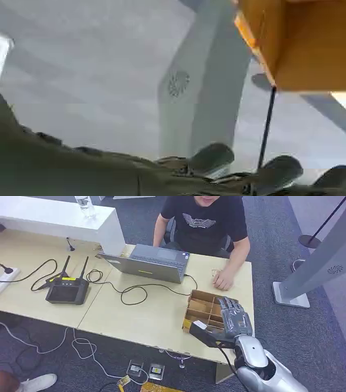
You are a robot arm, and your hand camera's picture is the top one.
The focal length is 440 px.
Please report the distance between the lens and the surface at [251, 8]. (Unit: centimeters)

23.5 centimeters

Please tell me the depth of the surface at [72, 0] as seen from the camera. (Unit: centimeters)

230.0 centimeters

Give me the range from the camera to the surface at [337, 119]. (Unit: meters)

3.047 meters

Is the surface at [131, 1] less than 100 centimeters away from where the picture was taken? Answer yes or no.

No

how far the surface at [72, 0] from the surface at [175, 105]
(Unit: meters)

1.114 meters

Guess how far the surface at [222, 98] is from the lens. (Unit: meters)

1.448 meters

